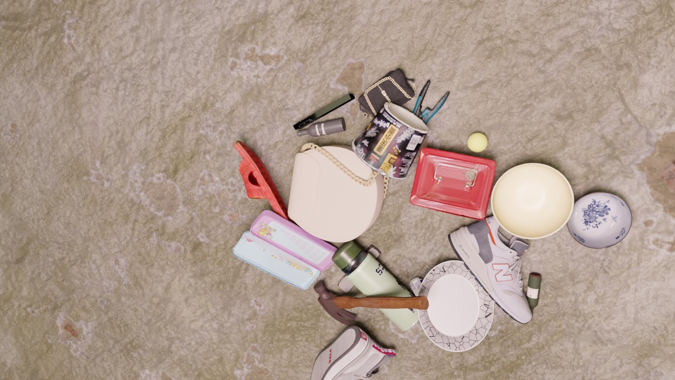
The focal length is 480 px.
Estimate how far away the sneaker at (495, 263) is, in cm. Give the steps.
Edges: (457, 229), (531, 319)
Real size parallel to the image plane ≈ 24.2 cm
Size in the image = √((531 - 457)² + (319 - 229)²) = 117 px
Depth = focal length × real size / size in the image = 480 × 24.2 / 117 = 99.3 cm
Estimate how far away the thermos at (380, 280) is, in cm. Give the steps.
Edges: (343, 243), (410, 329)
Real size parallel to the image plane ≈ 24.4 cm
Size in the image = √((410 - 343)² + (329 - 243)²) = 109 px
Depth = focal length × real size / size in the image = 480 × 24.4 / 109 = 107.4 cm
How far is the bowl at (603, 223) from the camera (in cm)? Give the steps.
Edges: (567, 223), (631, 223)
Real size parallel to the image plane ≈ 12.7 cm
Size in the image = 631 - 567 = 64 px
Depth = focal length × real size / size in the image = 480 × 12.7 / 64 = 95.2 cm
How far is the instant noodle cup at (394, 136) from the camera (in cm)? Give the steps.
Edges: (406, 109), (372, 169)
Real size parallel to the image plane ≈ 14.1 cm
Size in the image = √((406 - 372)² + (169 - 109)²) = 69 px
Depth = focal length × real size / size in the image = 480 × 14.1 / 69 = 98.1 cm
